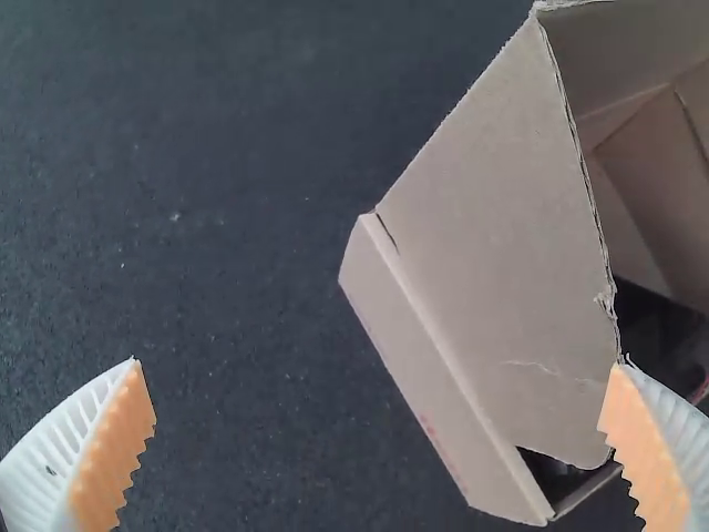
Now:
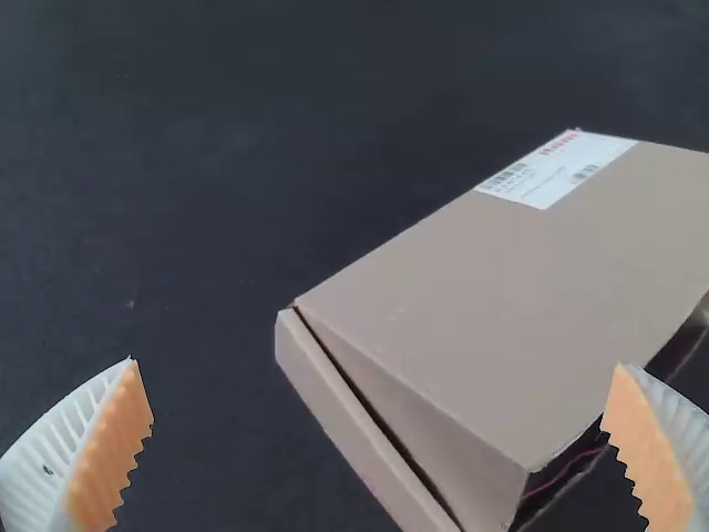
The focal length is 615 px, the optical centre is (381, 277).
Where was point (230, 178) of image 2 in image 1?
[297, 92]
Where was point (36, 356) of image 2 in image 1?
[68, 271]
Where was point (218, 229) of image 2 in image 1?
[281, 143]
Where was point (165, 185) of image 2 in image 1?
[225, 95]
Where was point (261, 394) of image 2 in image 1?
[319, 320]
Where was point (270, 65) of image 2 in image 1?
out of view
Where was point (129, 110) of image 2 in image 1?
[188, 20]
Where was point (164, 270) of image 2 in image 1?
[219, 183]
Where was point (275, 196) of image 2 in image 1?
[344, 113]
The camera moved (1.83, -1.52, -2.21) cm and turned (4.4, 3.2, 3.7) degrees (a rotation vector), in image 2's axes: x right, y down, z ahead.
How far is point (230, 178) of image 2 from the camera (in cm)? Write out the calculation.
Same point in image 1: (297, 92)
Lens distortion: too large to triangulate
Depth ≈ 34.7 cm
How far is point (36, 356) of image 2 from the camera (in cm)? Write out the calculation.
Same point in image 1: (68, 271)
Lens distortion: too large to triangulate
Depth ≈ 28.5 cm
